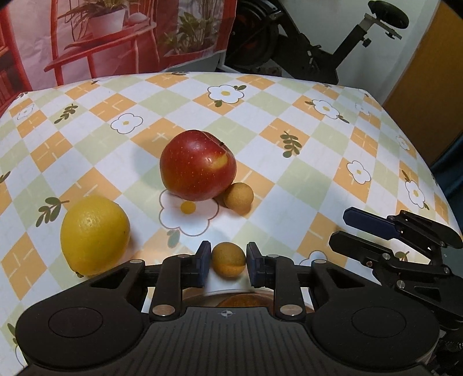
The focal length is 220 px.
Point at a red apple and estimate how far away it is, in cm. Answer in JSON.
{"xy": [198, 167], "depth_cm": 15.6}
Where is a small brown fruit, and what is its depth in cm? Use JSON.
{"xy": [229, 259], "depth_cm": 14.6}
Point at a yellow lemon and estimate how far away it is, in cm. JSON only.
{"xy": [95, 229], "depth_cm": 12.6}
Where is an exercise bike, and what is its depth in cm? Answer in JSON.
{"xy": [256, 41], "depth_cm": 99.0}
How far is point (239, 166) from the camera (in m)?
0.233
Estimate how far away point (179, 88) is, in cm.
30.1
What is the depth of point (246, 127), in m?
0.269
